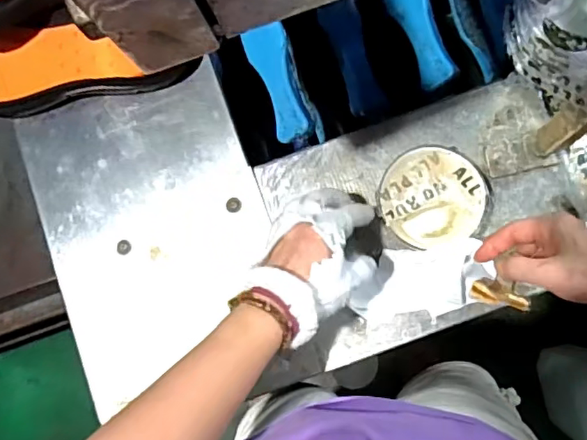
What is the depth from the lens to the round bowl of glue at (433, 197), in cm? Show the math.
Opposite edges: (375, 197), (490, 197)
True size across the line of sight ≈ 12.0 cm
Size in pixels = 490 - 375 = 115 px
Focal length ≈ 540 px
Depth = focal length · true size / size in pixels = 540 · 12.0 / 115 = 56.3 cm
